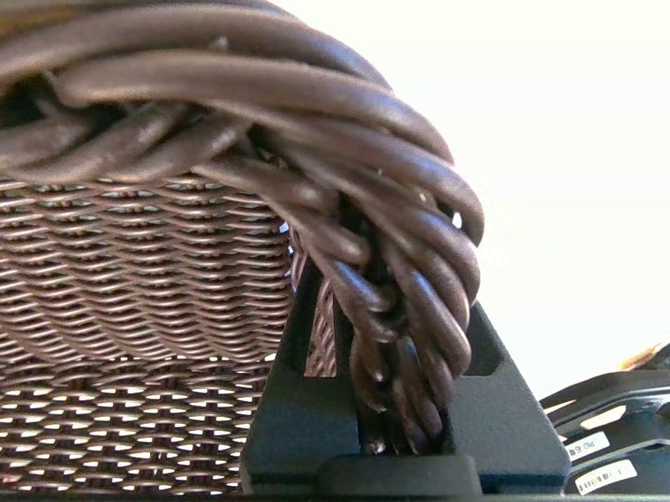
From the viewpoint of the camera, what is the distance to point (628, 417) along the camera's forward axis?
28.8 cm

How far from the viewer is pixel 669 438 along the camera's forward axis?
279 millimetres

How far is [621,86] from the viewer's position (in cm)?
19.0

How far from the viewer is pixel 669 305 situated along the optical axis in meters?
0.281

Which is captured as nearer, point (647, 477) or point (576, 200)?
point (576, 200)

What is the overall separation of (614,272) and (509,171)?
0.106m

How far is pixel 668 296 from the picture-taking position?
277 mm

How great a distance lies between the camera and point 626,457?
279 mm

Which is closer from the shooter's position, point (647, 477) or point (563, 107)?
point (563, 107)

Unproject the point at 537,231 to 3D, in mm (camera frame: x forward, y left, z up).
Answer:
(236, -106, 10)

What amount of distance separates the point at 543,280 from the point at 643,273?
0.060 metres

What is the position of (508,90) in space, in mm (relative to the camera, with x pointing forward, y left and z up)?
(186, -72, 66)

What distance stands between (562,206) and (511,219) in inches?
1.02

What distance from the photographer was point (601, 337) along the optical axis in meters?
0.295

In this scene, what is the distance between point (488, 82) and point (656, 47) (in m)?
0.068

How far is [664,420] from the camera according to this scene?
0.935ft

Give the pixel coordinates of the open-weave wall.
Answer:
(96, 279)

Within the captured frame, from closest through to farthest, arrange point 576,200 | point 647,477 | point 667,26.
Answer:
point 667,26
point 576,200
point 647,477
